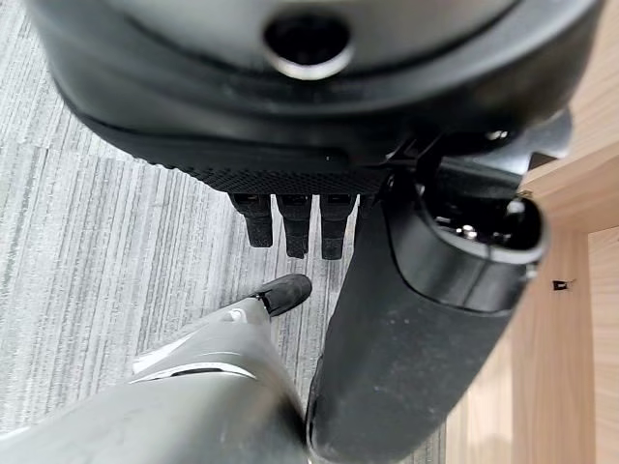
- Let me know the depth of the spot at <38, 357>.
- 46.9 centimetres
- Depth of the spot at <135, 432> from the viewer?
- 5.9 centimetres
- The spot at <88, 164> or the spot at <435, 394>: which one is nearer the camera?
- the spot at <435, 394>
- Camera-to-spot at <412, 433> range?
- 7.0 centimetres
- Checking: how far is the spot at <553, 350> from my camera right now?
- 59.5 centimetres
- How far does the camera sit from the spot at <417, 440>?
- 7.1 centimetres
